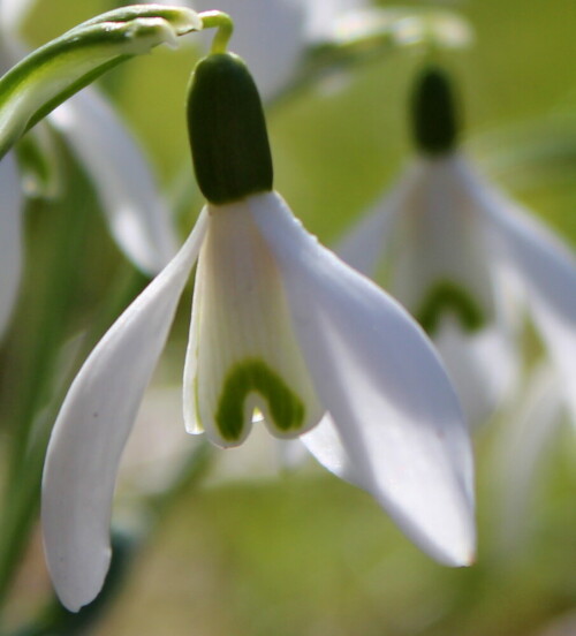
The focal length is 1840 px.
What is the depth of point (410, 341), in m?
0.097
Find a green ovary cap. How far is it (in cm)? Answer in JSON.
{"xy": [227, 130], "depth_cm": 10.0}
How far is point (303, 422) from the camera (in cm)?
10.1
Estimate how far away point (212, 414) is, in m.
0.102
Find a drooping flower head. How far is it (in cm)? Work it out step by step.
Pixel: (264, 360)
Opposite edges: (190, 88), (448, 562)
Size in pixels = √((448 − 190)² + (562 − 88)²) = 540 px
True size ≈ 2.9 cm
Distance from the camera = focal length × true size / size in pixels = 1840 × 2.9 / 540 = 9.9 cm
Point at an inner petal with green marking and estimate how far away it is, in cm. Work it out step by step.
Pixel: (244, 340)
Opposite edges: (228, 204), (244, 439)
Size in pixels = √((244 − 228)² + (439 − 204)²) = 236 px
True size ≈ 1.3 cm
Distance from the camera = focal length × true size / size in pixels = 1840 × 1.3 / 236 = 10.1 cm
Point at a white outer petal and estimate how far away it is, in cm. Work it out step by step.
Pixel: (104, 431)
Opposite edges: (59, 597), (204, 213)
Size in pixels = √((204 − 59)² + (597 − 213)²) = 410 px
True size ≈ 2.2 cm
Distance from the camera = focal length × true size / size in pixels = 1840 × 2.2 / 410 = 9.9 cm
